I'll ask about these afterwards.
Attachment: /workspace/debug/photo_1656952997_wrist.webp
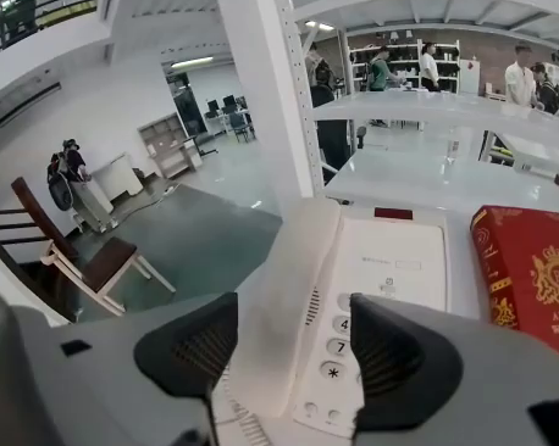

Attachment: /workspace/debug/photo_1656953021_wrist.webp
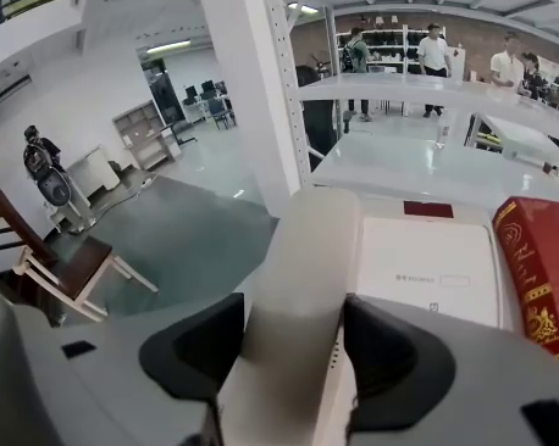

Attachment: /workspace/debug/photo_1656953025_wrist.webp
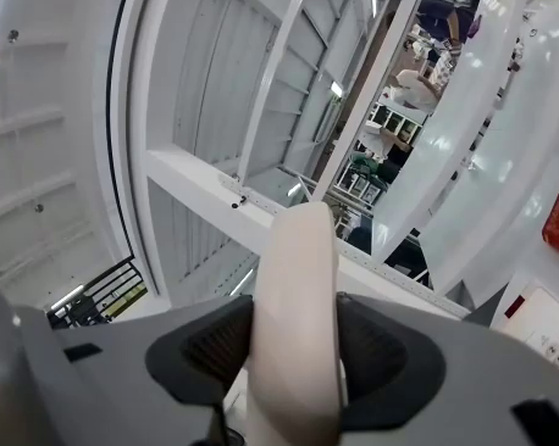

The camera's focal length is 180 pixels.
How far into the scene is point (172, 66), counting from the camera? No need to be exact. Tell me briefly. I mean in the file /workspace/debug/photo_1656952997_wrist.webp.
Around 3.2 metres.

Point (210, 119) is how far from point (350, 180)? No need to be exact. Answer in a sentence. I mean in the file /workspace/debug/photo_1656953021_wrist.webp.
They're about 6.0 metres apart.

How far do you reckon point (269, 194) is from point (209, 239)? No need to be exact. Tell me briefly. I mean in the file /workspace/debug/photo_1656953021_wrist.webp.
Just about 0.6 metres.

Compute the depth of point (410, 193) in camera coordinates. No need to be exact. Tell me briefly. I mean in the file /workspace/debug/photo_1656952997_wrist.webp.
0.7 metres from the camera.

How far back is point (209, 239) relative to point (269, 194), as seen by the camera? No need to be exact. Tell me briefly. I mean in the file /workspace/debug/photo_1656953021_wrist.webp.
Roughly 0.2 metres farther from the camera.

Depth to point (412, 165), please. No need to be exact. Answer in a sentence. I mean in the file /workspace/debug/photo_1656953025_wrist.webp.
Its depth is about 0.9 metres.

